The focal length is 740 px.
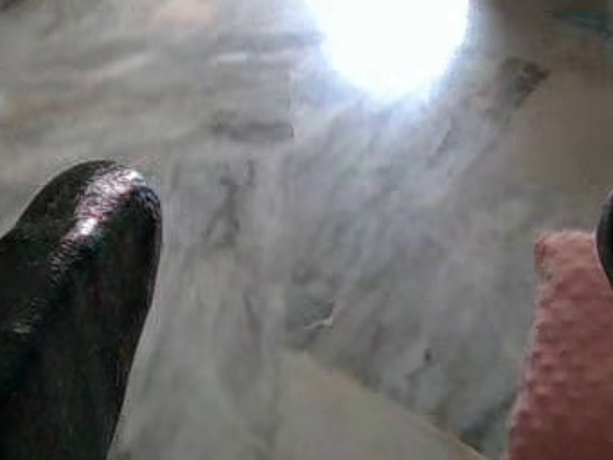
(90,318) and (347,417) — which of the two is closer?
(90,318)

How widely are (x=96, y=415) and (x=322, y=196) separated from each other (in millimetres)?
1254

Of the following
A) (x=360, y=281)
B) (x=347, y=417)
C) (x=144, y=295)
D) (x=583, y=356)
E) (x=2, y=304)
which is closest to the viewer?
(x=2, y=304)

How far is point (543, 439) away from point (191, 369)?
623mm

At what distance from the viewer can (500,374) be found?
102.0 cm

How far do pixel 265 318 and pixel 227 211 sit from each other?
0.270 metres

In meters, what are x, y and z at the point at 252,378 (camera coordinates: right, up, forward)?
(-0.076, -0.208, 1.072)

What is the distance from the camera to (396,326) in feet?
3.625

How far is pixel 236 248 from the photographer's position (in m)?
1.268

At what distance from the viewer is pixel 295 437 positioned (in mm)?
998

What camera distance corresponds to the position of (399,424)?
98.9cm

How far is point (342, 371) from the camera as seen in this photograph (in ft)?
3.481

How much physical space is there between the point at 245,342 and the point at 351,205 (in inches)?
12.87

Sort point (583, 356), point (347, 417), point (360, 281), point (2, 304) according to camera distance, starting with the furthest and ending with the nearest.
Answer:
point (360, 281) > point (347, 417) > point (583, 356) > point (2, 304)

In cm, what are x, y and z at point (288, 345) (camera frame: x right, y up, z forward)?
(-2.5, -16.9, 110.5)

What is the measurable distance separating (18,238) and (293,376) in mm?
1001

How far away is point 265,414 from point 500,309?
375mm

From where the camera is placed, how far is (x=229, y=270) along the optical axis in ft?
4.037

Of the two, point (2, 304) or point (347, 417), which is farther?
point (347, 417)

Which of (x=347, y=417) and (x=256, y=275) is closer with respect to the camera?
(x=347, y=417)

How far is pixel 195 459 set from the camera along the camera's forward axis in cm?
99.5

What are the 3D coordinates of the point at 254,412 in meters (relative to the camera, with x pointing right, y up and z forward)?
(-0.070, -0.246, 1.033)

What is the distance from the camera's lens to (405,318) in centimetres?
111.1
